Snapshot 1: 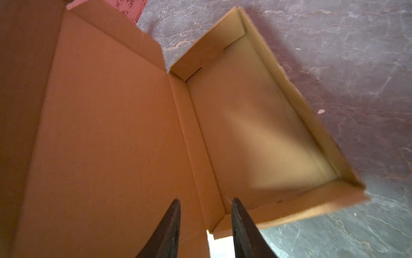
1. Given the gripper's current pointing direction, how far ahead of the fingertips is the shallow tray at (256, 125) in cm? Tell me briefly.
Estimated 14.3 centimetres.
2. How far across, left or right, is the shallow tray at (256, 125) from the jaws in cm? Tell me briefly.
Around 8.6 centimetres to the right.
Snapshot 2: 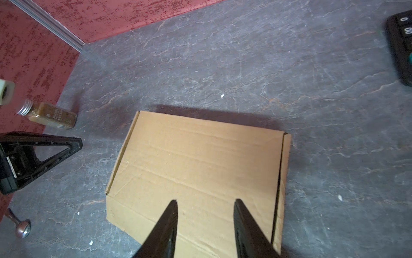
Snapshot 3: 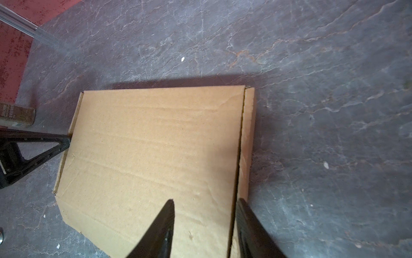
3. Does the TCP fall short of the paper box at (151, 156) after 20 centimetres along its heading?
Nope.
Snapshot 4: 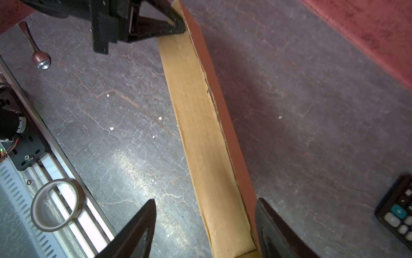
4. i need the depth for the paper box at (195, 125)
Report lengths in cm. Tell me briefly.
The depth is 18.1 centimetres.
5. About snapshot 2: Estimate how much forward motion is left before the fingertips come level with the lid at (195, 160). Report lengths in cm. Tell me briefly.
Around 11.5 centimetres to go.
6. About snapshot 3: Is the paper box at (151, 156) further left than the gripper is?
Yep.
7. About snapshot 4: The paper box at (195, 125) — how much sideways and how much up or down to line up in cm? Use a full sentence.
0.7 centimetres to the left and 0.6 centimetres up should do it.
